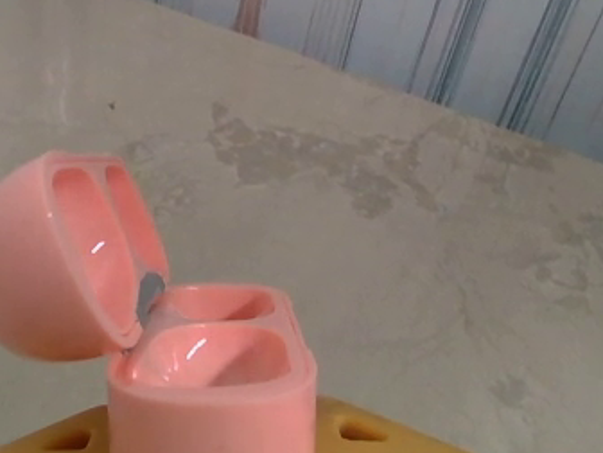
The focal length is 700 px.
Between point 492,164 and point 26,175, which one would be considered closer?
point 26,175

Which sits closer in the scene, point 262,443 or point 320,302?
point 262,443

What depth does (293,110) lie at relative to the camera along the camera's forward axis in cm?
59.2

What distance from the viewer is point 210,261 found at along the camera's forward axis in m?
0.414

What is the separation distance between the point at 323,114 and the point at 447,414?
303 mm

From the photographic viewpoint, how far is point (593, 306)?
46.5 centimetres

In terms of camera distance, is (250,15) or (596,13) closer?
(596,13)

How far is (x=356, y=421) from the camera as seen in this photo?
83mm

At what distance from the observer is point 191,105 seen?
0.560 metres

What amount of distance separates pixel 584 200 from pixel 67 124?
400 millimetres

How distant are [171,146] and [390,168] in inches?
6.62

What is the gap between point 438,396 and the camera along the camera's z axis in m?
0.373

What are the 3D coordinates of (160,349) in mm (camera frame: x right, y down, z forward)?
(-14, 12, 71)

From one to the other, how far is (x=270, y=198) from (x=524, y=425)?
20.7 centimetres

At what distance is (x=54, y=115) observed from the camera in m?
0.502

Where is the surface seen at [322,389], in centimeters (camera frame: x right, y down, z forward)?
(0.9, 8.0, 35.8)

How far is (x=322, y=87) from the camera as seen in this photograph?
25.22 inches
